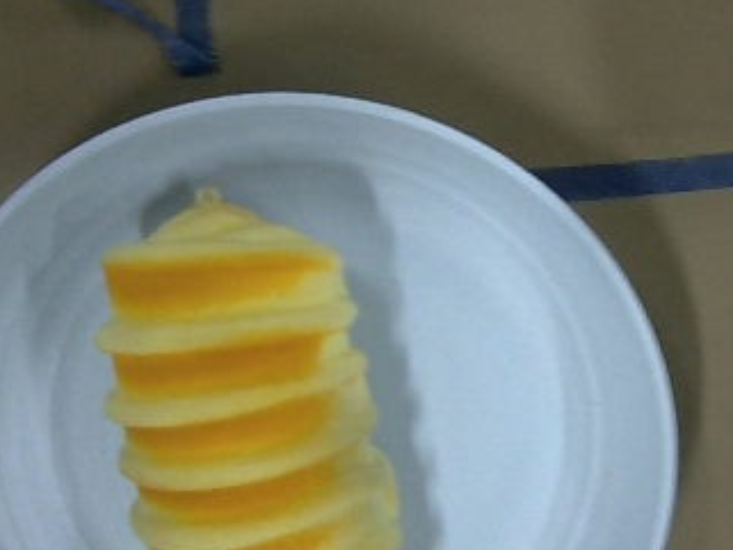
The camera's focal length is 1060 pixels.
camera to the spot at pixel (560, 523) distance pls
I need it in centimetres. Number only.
30.5
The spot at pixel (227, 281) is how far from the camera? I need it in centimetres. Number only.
25.9
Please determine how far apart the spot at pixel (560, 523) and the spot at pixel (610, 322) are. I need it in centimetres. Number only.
6.7
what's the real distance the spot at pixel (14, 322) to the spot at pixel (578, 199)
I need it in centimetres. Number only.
15.4
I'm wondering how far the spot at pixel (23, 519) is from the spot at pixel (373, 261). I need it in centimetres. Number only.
12.2
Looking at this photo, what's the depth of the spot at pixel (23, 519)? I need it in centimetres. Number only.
31.7
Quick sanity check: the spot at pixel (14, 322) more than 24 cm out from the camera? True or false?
true
